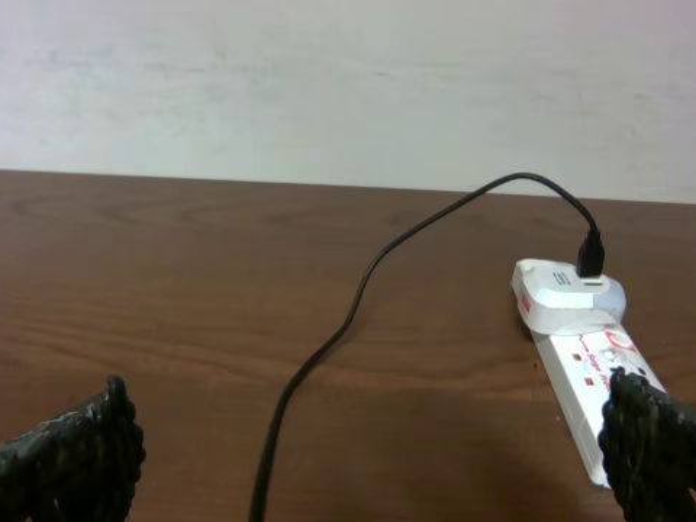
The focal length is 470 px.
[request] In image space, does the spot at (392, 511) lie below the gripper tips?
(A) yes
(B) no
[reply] (A) yes
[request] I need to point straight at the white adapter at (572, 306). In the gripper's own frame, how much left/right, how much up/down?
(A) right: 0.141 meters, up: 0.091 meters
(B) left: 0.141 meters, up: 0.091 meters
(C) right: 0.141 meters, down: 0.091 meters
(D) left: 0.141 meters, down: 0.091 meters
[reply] (C) right: 0.141 meters, down: 0.091 meters
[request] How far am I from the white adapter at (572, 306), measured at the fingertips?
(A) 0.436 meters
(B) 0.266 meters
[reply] (B) 0.266 meters
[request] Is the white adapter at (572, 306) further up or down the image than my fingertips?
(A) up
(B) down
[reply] (A) up
